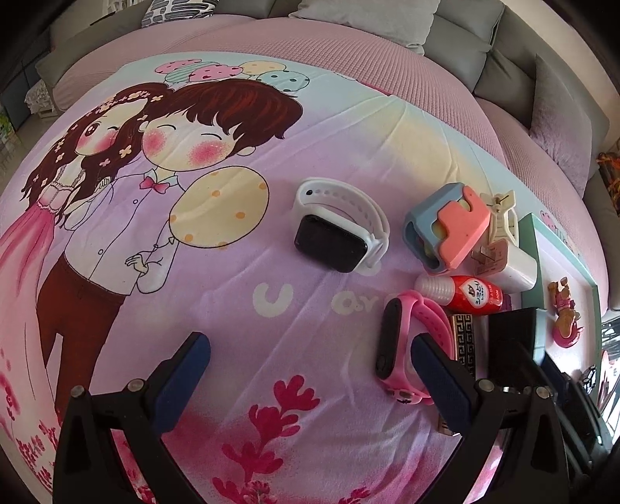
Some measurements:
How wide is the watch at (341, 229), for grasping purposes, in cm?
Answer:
Roughly 5.4 cm.
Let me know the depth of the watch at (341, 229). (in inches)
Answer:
4.5 in.
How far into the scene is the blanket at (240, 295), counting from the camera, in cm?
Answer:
It's about 12.3 cm away.
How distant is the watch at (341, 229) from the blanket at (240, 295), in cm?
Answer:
Approximately 6.3 cm.
